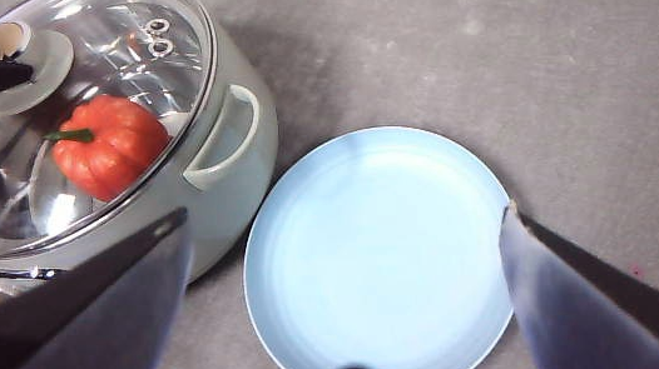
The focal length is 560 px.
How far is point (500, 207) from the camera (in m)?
0.397
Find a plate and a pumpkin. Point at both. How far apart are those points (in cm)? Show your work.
Plate: at (375, 253), depth ~ 41.9 cm
Pumpkin: at (109, 143), depth ~ 40.9 cm
Offset in the image plane ~ 20.9 cm
Depth offset = 41.9 - 40.9 = 1.0 cm
Total distance = sqrt(offset in the image plane**2 + depth offset**2) = sqrt(20.9**2 + 1.0**2) = 20.9 cm
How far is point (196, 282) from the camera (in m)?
0.450
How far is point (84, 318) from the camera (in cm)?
8.4
